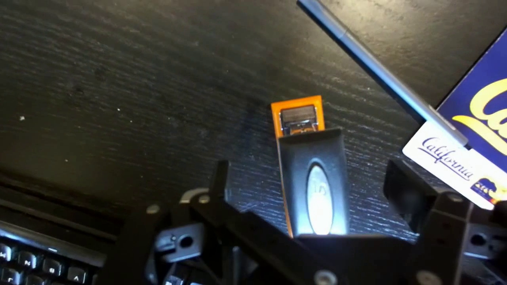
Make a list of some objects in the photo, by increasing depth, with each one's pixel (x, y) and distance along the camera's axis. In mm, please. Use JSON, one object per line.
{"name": "black and orange stapler", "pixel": [312, 160], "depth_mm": 136}
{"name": "gray pen", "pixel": [370, 65], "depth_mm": 196}
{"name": "blue and yellow card", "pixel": [477, 106], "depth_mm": 205}
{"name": "black keyboard", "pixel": [21, 264], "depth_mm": 222}

